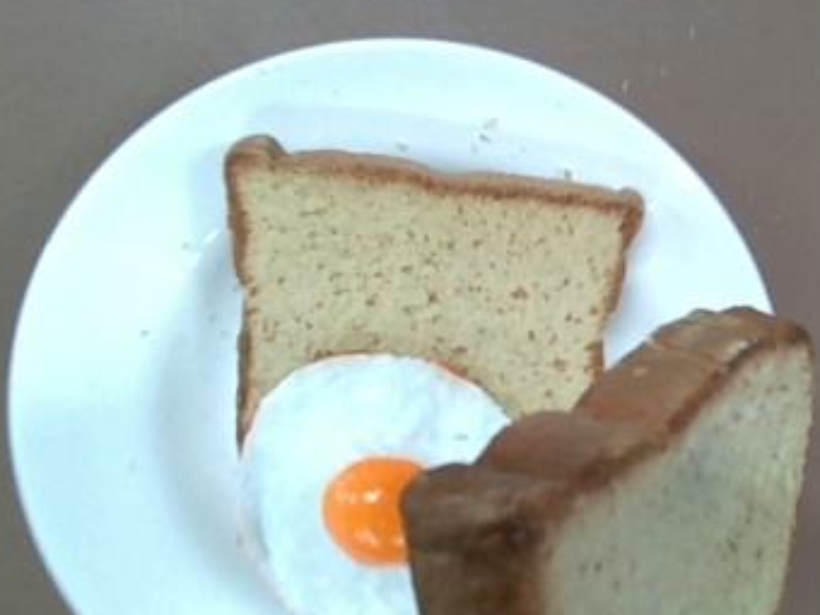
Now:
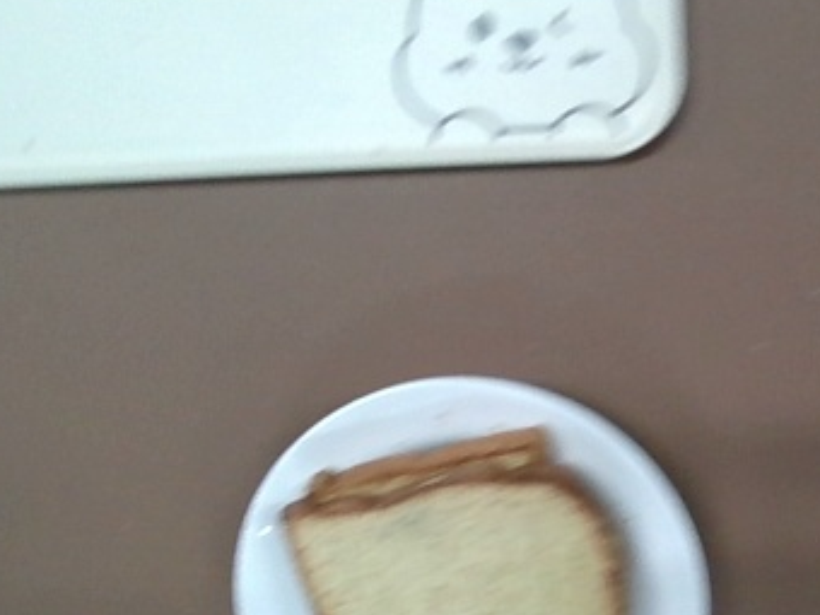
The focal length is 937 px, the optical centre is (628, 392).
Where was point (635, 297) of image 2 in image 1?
[777, 61]
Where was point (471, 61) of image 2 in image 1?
out of view
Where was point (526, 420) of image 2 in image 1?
[610, 175]
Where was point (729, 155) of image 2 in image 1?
out of view
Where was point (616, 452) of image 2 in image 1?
[726, 255]
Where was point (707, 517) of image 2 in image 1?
hidden
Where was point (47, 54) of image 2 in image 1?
out of view
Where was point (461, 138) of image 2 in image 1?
out of view
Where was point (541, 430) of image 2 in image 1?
[628, 195]
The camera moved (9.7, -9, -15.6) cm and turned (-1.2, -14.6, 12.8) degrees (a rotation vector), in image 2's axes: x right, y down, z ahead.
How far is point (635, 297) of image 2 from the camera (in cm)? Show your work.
Match in image 1: (777, 61)
Lens distortion: small
Corrected for the turn = (777, 61) rotated by (1.2, 14.6, -12.8) degrees = (950, -39)
Shift in y = -39 - 297 = -336 px
Pixels from centre = -39 - 392 = -431 px
Depth = (focal length * move down - pixels from centre * move ahead) / shift = (937 * (-9) - (-431) * (-15.6)) / (-336) = (-8433 - 6723.6) / (-336) = -15156.6 / (-336) = 45.1 cm
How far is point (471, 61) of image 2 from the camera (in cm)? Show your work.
Match in image 1: out of view, so can't triangulate
Depth ~ 42.6 cm
